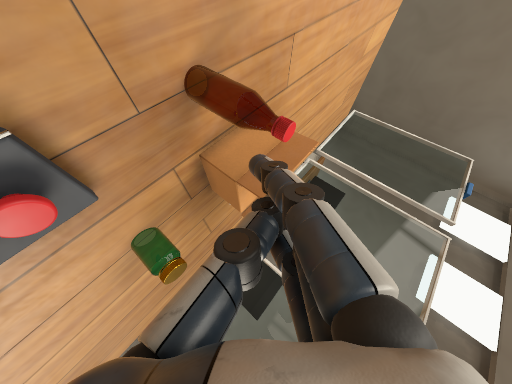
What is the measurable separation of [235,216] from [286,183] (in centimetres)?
81.2

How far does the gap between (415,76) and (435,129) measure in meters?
0.78

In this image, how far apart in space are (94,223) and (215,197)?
33.5cm

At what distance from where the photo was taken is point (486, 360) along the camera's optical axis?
1688 mm

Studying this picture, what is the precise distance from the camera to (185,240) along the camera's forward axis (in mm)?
638

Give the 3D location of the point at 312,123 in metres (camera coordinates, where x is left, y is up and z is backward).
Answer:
(-0.308, 0.373, -0.992)

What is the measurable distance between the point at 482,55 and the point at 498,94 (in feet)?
1.53

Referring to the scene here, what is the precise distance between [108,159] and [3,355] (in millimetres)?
441

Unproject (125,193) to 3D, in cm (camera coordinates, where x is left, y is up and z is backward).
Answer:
(25.4, -0.3, -35.5)

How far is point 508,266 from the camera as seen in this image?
198.2 centimetres

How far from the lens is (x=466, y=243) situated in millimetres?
2266

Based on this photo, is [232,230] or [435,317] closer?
[232,230]

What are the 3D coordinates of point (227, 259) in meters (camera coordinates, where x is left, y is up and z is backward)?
(0.012, -0.028, -0.076)

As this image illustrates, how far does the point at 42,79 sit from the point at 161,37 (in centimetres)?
15.2

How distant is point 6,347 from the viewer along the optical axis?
1.125ft

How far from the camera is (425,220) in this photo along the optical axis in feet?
7.97

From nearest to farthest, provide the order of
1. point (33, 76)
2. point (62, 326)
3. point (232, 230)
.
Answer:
point (232, 230)
point (33, 76)
point (62, 326)

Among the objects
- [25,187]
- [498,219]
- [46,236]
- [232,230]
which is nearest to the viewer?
[232,230]

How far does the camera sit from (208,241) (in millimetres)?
798

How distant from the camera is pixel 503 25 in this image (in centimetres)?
169.3

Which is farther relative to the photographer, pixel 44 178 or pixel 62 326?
pixel 62 326

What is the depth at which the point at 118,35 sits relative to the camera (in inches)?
8.88

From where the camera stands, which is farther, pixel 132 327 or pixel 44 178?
pixel 132 327
